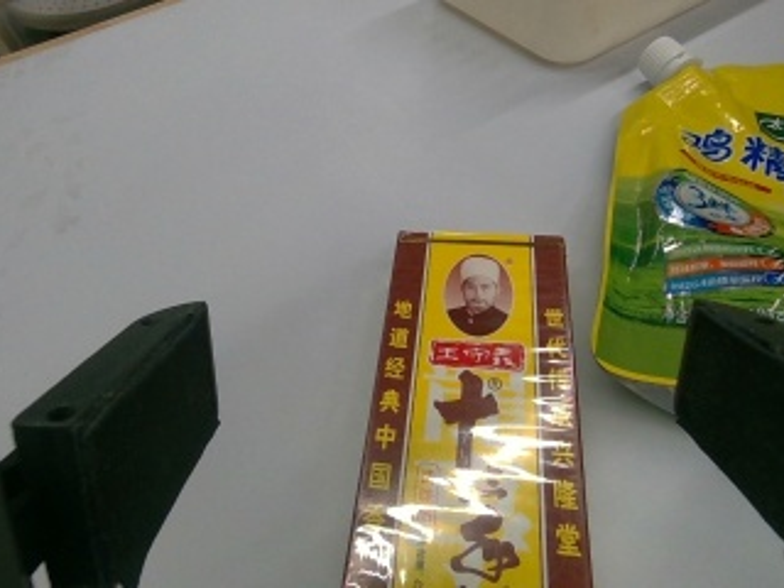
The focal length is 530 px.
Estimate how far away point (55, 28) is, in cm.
153.6
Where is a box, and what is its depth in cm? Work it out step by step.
Pixel: (471, 488)
Opposite edges: (371, 410), (576, 410)
Apparent size = 576 − 371 = 205 px
True size ≈ 5.7 cm
Depth = focal length × true size / apparent size = 530 × 5.7 / 205 = 14.7 cm
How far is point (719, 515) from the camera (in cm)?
14.8
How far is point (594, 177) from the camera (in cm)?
23.4
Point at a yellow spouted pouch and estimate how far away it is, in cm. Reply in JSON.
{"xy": [755, 214], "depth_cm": 19.0}
